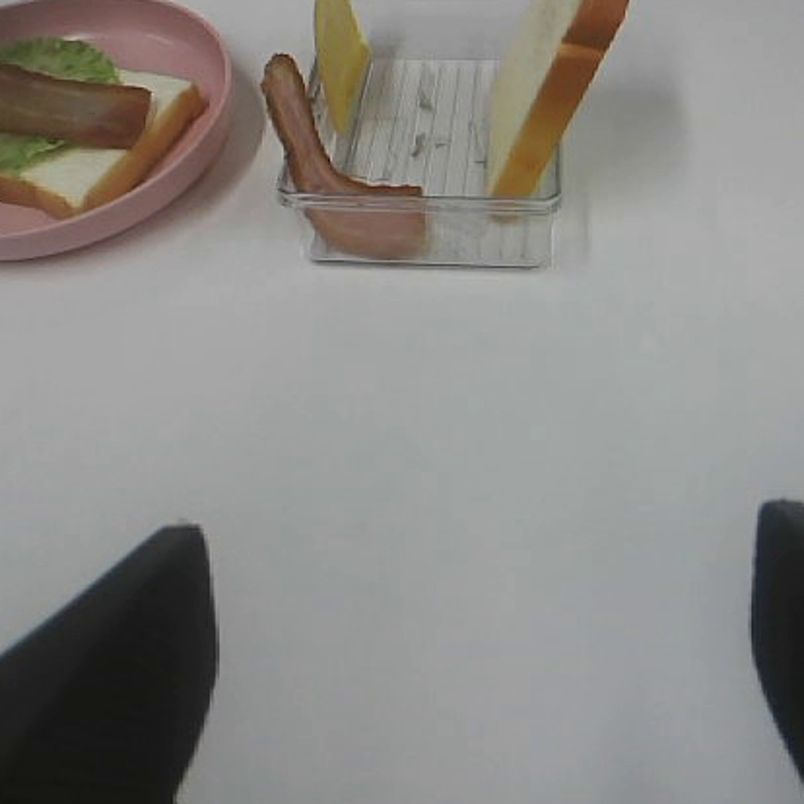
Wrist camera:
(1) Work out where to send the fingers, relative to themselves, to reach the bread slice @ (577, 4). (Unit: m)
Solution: right 0.054 m / up 0.053 m / forward 0.335 m
